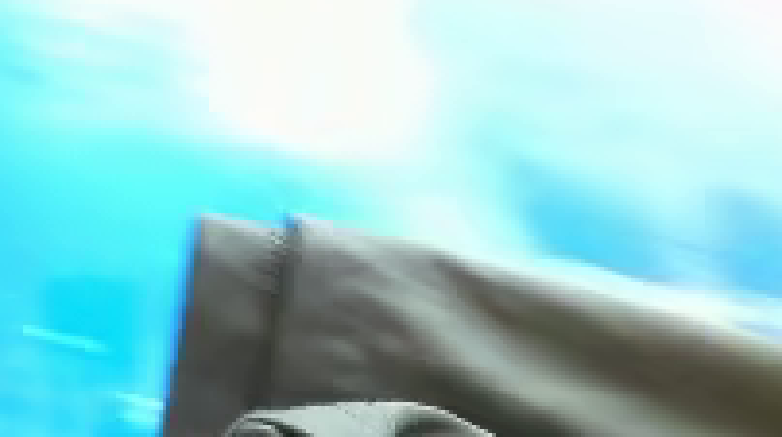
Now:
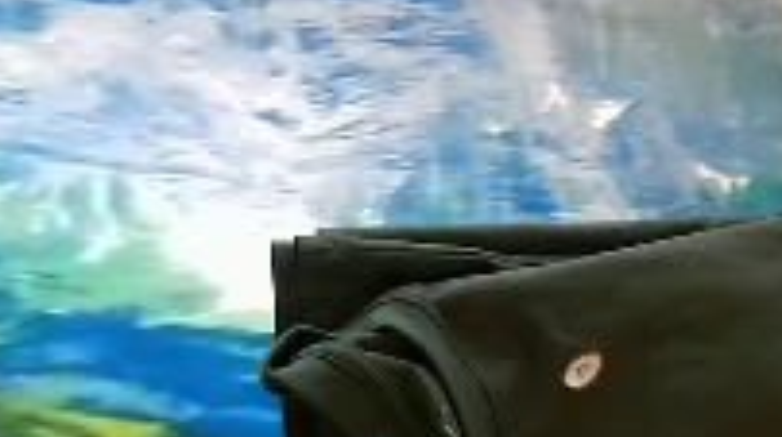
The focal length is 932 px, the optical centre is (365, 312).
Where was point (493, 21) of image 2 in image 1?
out of view
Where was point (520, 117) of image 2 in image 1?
out of view
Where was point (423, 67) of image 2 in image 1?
out of view
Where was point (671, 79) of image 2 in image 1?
out of view
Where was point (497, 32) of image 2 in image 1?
out of view
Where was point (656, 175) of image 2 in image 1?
out of view
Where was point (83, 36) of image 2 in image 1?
out of view
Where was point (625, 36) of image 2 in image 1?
out of view
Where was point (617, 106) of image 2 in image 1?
out of view
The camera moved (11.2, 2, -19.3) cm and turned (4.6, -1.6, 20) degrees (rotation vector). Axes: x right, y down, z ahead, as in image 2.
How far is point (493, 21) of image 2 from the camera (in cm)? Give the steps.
Same point in image 1: out of view, so can't triangulate
Depth ≈ 48.9 cm
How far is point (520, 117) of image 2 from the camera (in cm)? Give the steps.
Same point in image 1: out of view, so can't triangulate
Depth ≈ 48.1 cm
